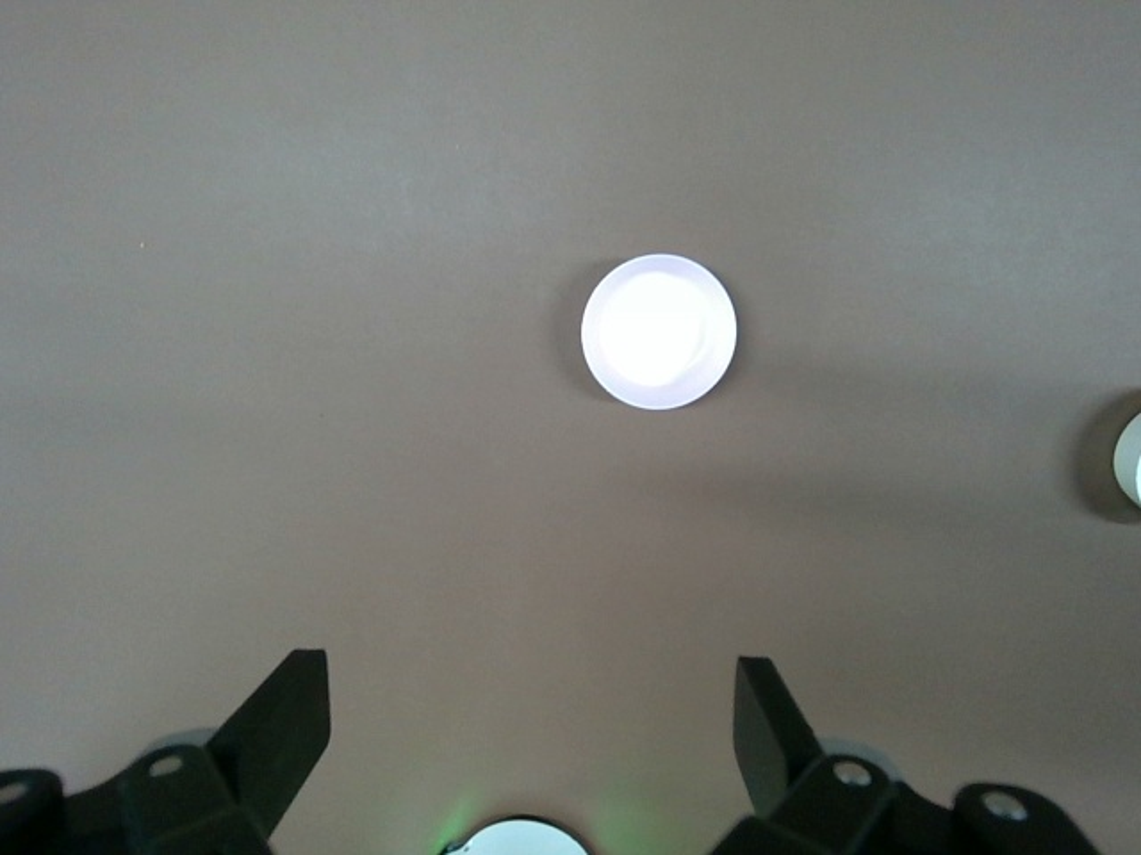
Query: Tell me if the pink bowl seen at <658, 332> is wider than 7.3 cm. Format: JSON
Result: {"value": true}
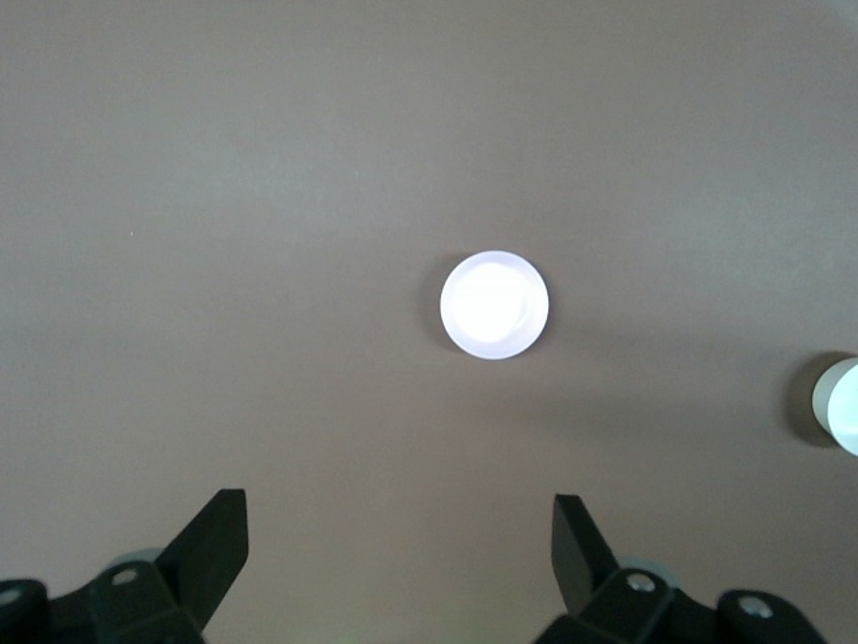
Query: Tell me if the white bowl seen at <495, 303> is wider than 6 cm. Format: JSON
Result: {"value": true}
